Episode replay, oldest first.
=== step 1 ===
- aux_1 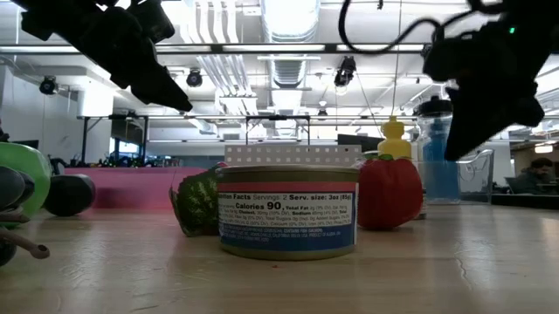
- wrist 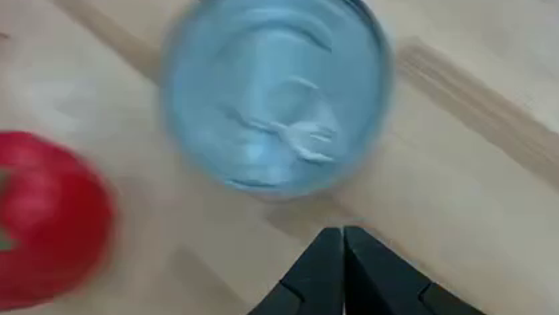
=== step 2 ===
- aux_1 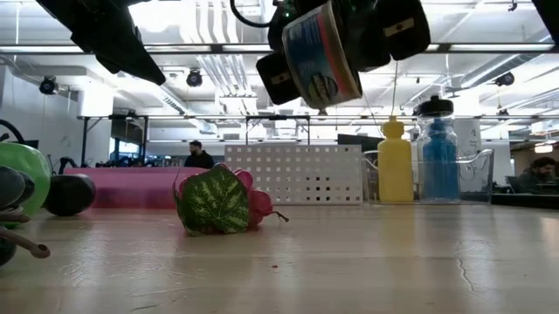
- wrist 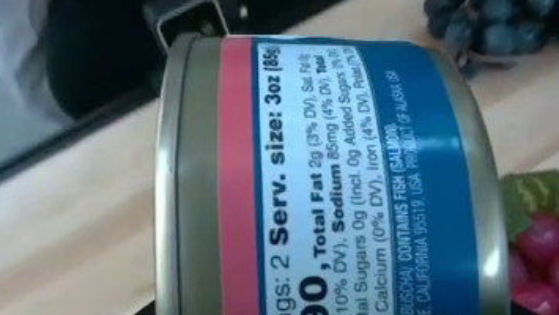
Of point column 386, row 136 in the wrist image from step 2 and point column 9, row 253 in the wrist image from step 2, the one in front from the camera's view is point column 386, row 136 in the wrist image from step 2.
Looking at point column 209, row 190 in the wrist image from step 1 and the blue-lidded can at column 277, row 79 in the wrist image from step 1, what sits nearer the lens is the blue-lidded can at column 277, row 79 in the wrist image from step 1.
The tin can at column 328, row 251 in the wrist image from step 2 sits 2.4 inches from the camera.
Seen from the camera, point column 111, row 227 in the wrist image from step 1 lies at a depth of 6.6 inches.
